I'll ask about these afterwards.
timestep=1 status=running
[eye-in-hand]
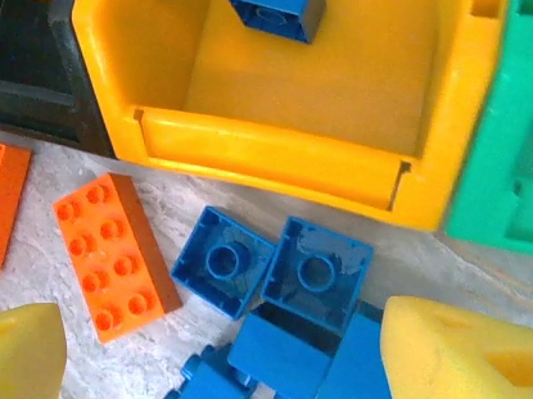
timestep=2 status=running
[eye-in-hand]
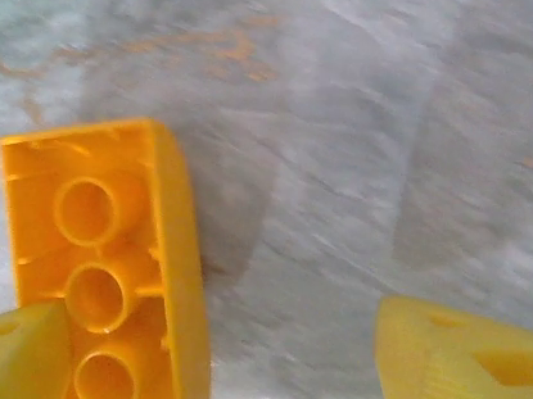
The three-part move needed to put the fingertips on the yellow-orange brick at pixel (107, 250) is 2.1 cm left, 1.4 cm up and 0.4 cm forward.
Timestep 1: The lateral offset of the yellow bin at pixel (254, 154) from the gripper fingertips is 1.2 cm right.
